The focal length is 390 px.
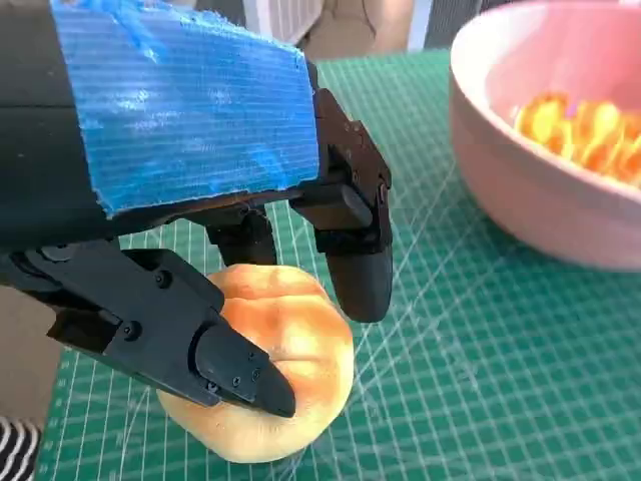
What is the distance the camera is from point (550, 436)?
182 mm

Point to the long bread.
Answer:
[581,130]

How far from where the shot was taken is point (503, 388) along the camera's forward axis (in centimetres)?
19.6

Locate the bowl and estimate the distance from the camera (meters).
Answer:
(530, 200), 0.185 meters

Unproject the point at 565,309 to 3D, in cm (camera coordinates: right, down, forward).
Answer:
(14.1, 3.8, 22.3)

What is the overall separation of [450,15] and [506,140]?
112.4 centimetres

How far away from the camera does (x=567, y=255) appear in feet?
0.66

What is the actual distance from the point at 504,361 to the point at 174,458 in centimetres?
16.9

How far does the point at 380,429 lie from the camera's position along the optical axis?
185mm

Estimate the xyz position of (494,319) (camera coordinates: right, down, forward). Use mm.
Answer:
(99, 43, 220)

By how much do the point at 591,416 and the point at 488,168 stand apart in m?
0.13

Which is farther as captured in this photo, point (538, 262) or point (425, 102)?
point (425, 102)

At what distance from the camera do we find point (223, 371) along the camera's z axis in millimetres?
93

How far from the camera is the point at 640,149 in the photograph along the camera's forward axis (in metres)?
0.23

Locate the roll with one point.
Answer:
(285, 371)

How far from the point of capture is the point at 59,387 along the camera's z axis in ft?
0.65

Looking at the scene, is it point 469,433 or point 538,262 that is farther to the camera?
point 538,262

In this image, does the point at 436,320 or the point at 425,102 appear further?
the point at 425,102

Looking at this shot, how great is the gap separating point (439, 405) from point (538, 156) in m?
0.12

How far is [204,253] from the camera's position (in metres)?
0.25
